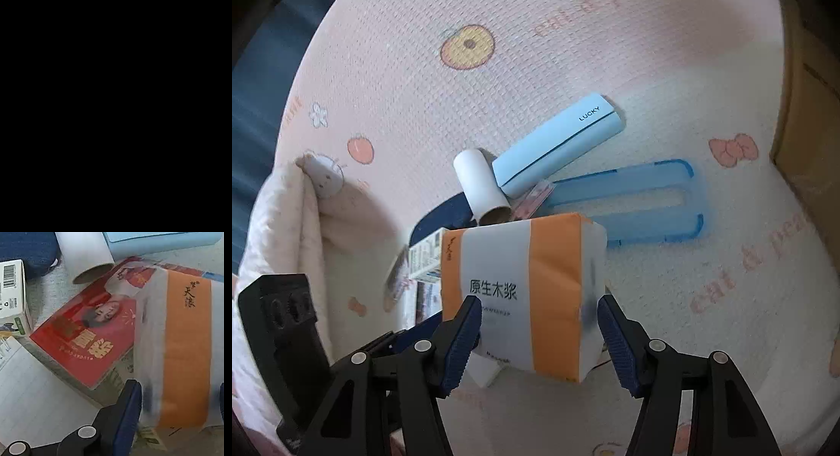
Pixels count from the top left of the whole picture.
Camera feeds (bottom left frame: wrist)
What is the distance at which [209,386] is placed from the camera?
115mm

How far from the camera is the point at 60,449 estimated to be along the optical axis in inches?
2.97

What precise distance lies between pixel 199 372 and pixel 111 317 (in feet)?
0.266

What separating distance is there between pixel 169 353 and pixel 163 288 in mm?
34

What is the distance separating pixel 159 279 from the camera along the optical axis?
0.409 feet

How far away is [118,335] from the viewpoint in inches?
6.65

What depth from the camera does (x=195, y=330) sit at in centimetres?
11.9

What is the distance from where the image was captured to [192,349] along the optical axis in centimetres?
11.8

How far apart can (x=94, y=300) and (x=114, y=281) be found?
0.086 ft

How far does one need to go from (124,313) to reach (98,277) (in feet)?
0.153

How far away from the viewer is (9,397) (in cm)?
14.5

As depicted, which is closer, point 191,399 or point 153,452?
point 191,399

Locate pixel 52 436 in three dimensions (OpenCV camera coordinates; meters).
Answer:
(-0.039, 0.056, 0.140)

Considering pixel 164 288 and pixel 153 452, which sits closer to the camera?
pixel 164 288

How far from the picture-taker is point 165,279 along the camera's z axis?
0.402ft

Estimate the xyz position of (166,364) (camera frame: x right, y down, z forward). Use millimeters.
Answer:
(26, 10, 117)

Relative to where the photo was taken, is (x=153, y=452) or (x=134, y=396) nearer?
(x=134, y=396)

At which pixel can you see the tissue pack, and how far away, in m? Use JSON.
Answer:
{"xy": [212, 349], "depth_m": 0.119}
